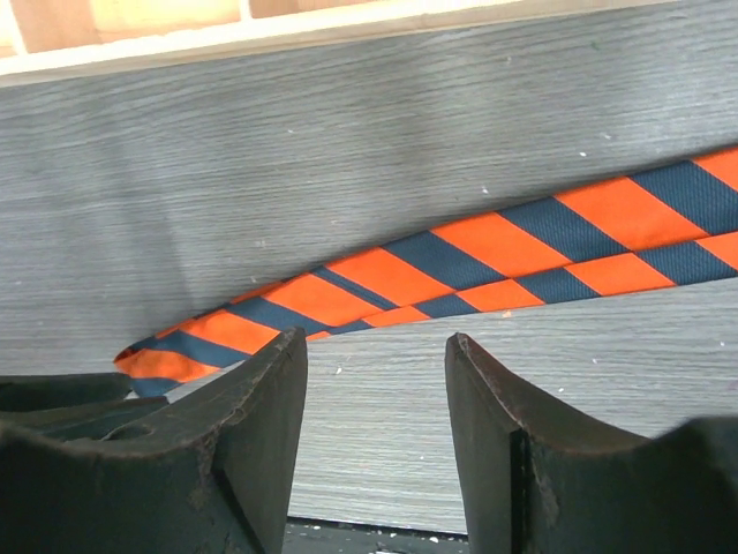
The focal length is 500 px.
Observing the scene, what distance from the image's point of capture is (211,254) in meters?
0.28

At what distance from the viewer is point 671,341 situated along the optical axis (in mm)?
232

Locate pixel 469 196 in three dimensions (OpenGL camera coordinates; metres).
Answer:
(0.048, 0.038, -0.235)

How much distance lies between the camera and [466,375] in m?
0.11

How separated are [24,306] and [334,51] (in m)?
0.27

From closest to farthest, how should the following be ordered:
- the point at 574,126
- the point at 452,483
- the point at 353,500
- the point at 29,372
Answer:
1. the point at 574,126
2. the point at 452,483
3. the point at 353,500
4. the point at 29,372

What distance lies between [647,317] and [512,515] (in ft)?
0.64

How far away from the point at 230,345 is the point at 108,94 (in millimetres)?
149

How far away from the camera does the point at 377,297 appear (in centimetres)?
25.3

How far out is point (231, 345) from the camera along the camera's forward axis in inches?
11.24

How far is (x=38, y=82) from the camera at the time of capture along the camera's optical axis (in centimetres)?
27.8

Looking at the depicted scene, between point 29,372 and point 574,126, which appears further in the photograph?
point 29,372

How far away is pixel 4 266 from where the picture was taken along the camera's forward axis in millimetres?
333

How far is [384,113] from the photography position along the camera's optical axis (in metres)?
0.23

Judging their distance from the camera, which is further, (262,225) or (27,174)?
(27,174)

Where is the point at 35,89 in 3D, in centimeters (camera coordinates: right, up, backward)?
(-18.4, 10.3, -28.0)

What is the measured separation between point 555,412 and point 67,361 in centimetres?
36.0
